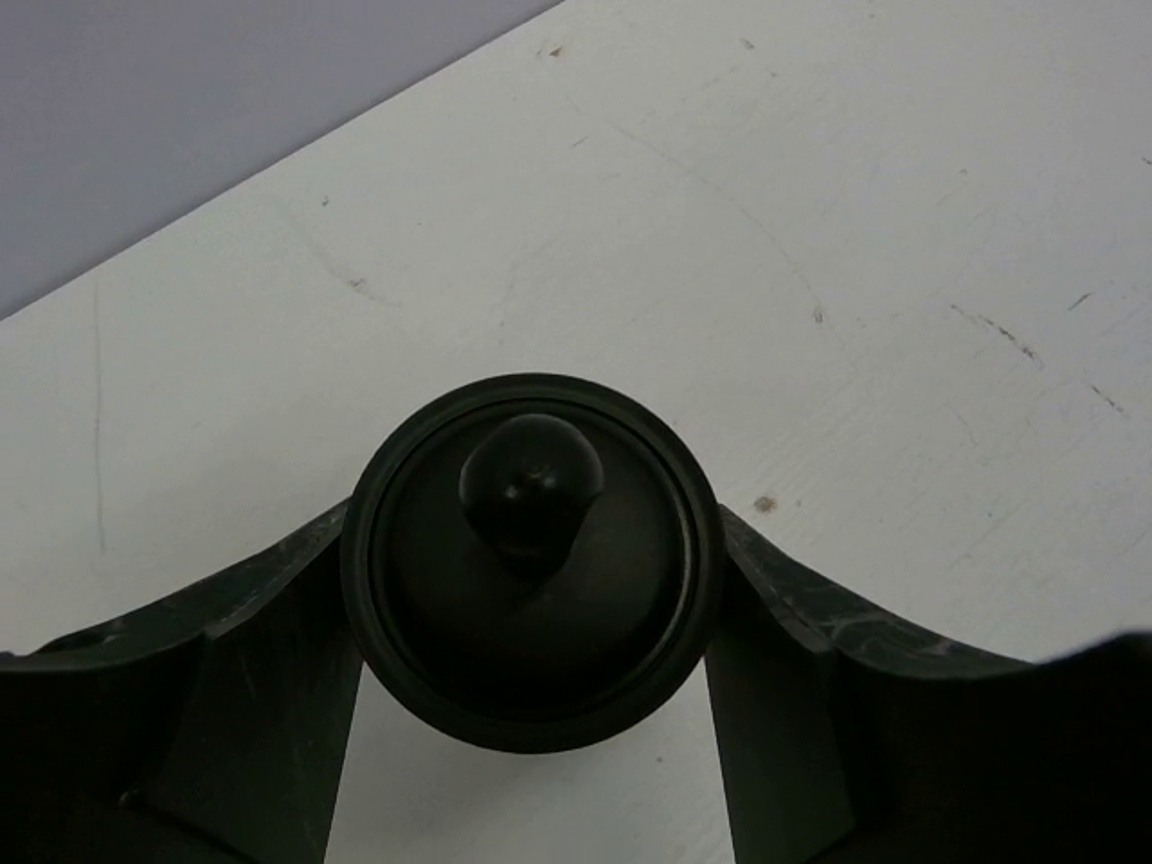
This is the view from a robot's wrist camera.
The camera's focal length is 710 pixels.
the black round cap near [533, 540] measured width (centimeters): 6
